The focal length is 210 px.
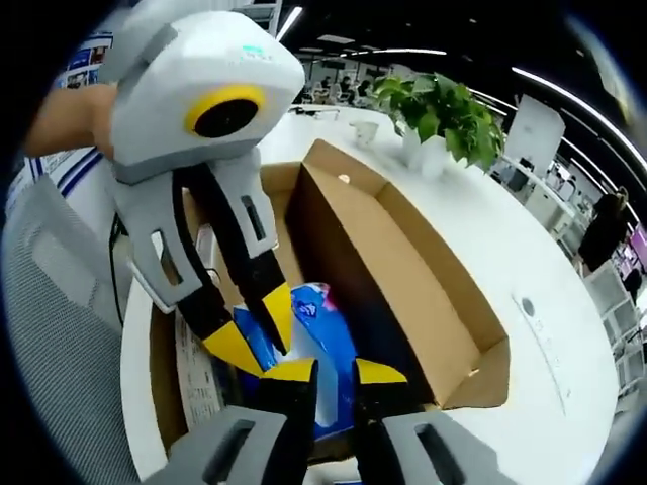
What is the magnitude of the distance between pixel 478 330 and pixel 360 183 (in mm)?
268

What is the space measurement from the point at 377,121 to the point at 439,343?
4.076ft

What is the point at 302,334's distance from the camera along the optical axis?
0.462ft

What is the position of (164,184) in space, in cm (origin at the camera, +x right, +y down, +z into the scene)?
(-7.7, -3.5, 7.1)

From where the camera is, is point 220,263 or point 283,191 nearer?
point 220,263

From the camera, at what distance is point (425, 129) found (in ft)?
1.18

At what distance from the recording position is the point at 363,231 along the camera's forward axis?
197 mm

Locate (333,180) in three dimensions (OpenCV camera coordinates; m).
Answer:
(0.000, -0.104, 0.268)

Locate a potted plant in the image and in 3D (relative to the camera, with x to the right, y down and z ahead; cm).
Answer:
(439, 111), at (24.0, -33.6, 35.5)

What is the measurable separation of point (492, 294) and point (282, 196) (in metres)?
0.35

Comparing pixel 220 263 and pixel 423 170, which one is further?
pixel 423 170

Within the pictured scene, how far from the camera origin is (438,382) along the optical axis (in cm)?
10.1

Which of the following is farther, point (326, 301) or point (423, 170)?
point (423, 170)

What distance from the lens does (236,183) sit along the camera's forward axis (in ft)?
0.33

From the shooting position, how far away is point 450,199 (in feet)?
1.50

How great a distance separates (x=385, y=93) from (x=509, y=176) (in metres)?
4.39

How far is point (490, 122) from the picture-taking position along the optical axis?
0.34m

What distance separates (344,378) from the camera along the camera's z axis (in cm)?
12.6
